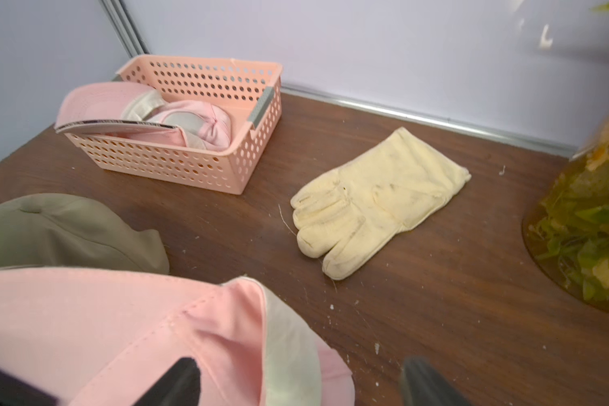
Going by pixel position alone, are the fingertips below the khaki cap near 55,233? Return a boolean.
True.
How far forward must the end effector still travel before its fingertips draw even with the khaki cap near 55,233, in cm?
About 16.3cm.
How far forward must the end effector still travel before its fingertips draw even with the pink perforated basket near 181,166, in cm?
About 30.6cm.
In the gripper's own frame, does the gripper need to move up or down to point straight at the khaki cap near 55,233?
Down.
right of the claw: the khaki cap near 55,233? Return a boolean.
False
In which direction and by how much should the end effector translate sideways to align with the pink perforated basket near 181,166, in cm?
15.2cm to the left.
